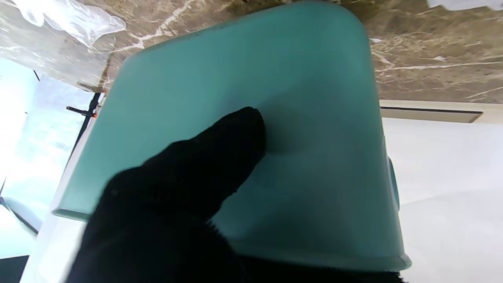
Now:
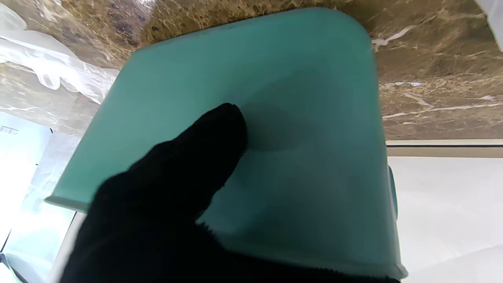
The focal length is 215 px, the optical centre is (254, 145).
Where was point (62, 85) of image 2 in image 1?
[46, 22]
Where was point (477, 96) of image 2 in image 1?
[430, 57]
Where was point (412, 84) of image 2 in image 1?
[373, 40]
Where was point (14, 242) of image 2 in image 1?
[12, 187]
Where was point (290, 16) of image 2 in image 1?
moved
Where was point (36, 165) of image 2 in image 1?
[25, 113]
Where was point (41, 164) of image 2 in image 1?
[31, 113]
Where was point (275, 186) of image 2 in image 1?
moved
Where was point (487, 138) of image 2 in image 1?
[443, 101]
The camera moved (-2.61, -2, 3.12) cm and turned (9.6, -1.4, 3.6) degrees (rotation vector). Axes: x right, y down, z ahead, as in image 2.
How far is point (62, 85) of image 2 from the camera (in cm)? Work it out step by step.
Match in image 1: (46, 22)
Lens distortion: too large to triangulate
Depth by eye ≈ 34.4 cm
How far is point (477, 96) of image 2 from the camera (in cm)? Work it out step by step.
Match in image 1: (430, 57)
Lens distortion: small
Corrected for the turn = (430, 57) rotated by (-9.6, 1.4, -3.6) degrees = (424, 85)
Shift in x = 424 − 477 = -53 px
Pixels from centre = 424 − 254 = 170 px
Depth = (focal length × move right − pixels from centre × move ahead) ÷ shift = (215 × (-2.61) − 170 × 3.12) ÷ (-53) = (-561.15 − 530.4) ÷ (-53) = -1091.55 ÷ (-53) = 20.6 cm
